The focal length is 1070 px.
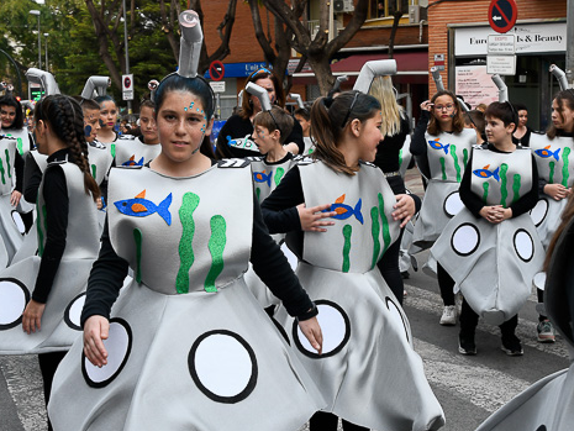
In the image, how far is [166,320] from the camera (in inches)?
142

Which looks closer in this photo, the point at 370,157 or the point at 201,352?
the point at 201,352

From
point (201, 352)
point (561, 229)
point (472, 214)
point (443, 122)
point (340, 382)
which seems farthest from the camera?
point (443, 122)

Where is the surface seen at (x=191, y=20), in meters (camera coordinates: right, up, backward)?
(-0.36, 0.74, -4.10)

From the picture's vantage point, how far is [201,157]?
3.96 metres

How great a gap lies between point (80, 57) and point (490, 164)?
5434cm

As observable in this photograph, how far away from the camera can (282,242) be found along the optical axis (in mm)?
6768

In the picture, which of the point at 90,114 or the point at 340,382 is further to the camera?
the point at 90,114

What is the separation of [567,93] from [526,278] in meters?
1.65

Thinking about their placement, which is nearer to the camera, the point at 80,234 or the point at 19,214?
the point at 80,234

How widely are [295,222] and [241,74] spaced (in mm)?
43068

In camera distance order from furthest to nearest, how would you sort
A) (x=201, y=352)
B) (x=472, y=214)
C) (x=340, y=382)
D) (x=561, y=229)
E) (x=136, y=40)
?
1. (x=136, y=40)
2. (x=472, y=214)
3. (x=340, y=382)
4. (x=201, y=352)
5. (x=561, y=229)

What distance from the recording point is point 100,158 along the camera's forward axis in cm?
747

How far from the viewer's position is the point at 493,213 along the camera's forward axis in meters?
7.69

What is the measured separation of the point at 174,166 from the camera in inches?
151

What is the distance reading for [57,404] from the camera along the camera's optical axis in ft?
12.4

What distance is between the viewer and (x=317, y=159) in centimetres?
481

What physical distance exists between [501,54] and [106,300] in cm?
1264

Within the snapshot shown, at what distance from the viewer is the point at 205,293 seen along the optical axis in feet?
12.3

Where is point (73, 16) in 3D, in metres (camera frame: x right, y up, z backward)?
(-12.57, 11.68, -63.55)

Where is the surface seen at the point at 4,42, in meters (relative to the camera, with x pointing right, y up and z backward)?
(-18.62, 11.37, -71.06)

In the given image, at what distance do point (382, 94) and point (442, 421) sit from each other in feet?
9.28

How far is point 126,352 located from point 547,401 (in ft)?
4.79
